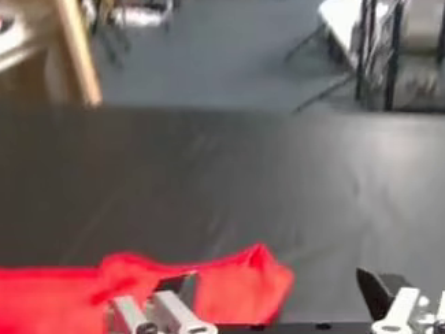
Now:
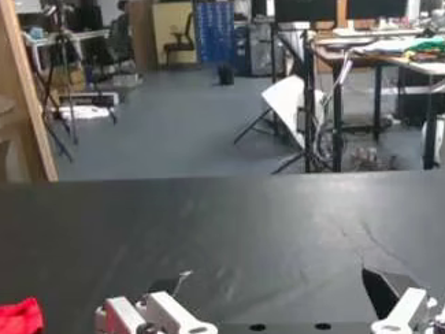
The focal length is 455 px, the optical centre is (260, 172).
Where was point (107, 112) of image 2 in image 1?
[160, 19]
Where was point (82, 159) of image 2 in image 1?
[131, 69]
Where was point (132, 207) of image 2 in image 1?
[143, 138]
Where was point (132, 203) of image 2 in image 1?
[144, 133]
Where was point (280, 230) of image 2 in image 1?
[291, 180]
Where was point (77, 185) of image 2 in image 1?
[94, 108]
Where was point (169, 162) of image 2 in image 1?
[217, 75]
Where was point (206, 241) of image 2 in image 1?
[209, 186]
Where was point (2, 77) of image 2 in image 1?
out of view
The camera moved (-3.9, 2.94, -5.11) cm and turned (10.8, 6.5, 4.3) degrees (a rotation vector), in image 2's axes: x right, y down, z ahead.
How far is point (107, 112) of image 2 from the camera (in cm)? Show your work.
In image 1: (160, 19)
Lens distortion: small
With the camera's turn undone = (160, 19) rotated by (-10.8, -6.5, -4.3) degrees = (102, 116)
Shift in x = 102 - 107 = -5 px, too small to triangulate
Estimated depth ≈ 452.7 cm
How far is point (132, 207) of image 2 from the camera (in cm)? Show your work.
In image 1: (143, 138)
Lens distortion: small
With the camera's turn undone = (143, 138) rotated by (-10.8, -6.5, -4.3) degrees = (86, 236)
Shift in x = 86 - 132 = -46 px
Pixels from centre = 86 - 260 = -174 px
Depth = (focal length * move right - pixels from centre * move ahead) / shift = (455 * (-3.9) - (-174) * (-5.11)) / (-46) = (-1774.5 - 889.14) / (-46) = -2663.64 / (-46) = 57.9 cm
